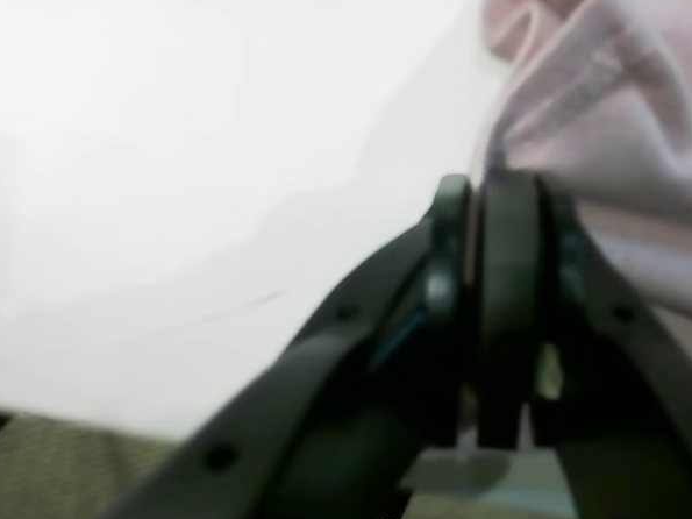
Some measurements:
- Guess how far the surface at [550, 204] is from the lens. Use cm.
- ~9.7 cm
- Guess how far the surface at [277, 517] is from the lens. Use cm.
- ~6.5 cm
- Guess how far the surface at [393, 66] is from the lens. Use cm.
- ~15.8 cm
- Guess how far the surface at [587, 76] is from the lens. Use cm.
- ~13.4 cm
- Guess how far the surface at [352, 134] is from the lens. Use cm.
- ~16.2 cm
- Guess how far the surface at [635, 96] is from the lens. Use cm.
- ~13.4 cm
